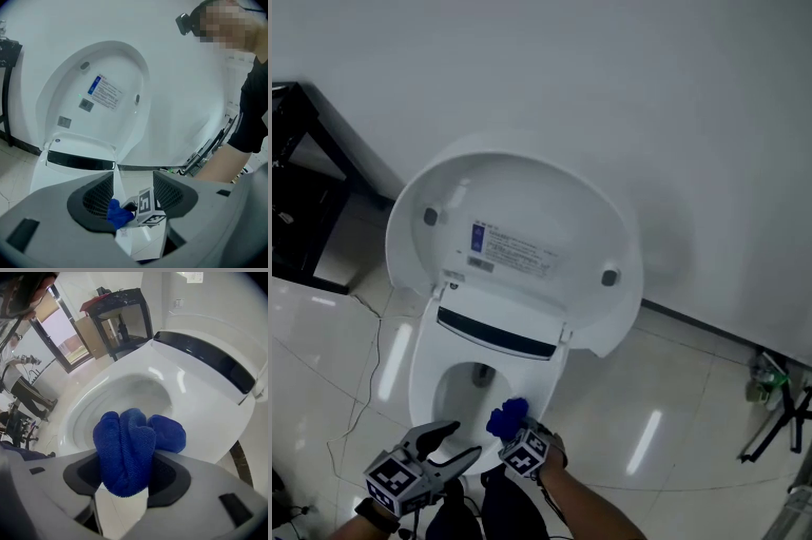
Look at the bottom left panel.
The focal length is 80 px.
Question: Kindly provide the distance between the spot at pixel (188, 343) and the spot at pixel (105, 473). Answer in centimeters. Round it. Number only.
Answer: 32

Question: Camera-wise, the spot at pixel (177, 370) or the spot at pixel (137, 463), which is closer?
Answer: spot at pixel (137, 463)

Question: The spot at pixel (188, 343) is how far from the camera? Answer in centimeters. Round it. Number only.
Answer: 16

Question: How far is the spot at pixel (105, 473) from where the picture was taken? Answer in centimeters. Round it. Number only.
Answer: 7

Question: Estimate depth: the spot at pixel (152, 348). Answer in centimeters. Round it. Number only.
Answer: 26

